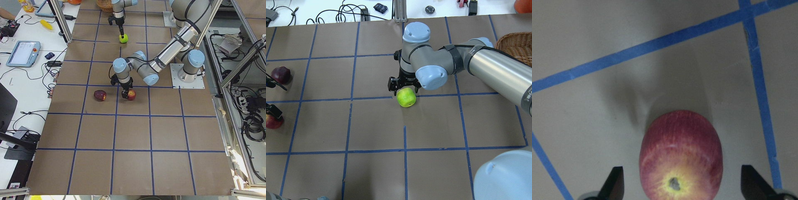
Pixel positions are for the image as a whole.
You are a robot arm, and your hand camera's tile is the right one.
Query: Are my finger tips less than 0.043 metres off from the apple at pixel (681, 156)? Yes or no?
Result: Yes.
